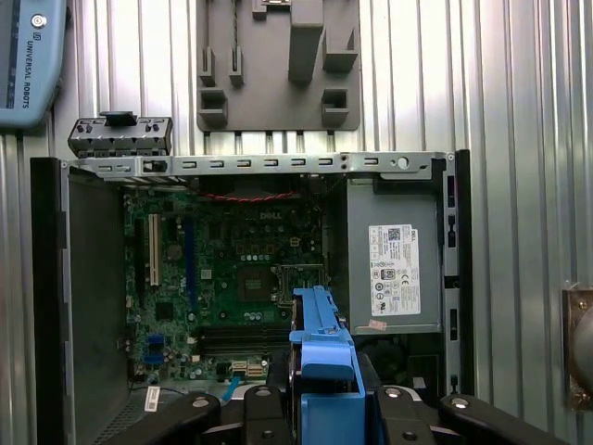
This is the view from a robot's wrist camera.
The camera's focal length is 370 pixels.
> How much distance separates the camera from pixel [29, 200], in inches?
18.1 in
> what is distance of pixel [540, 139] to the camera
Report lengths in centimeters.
47.8 cm
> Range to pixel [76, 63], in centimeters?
46.1 cm
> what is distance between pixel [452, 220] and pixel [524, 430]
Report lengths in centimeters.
23.0 cm
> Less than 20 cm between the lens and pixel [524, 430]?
Yes
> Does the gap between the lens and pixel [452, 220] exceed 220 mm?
Yes
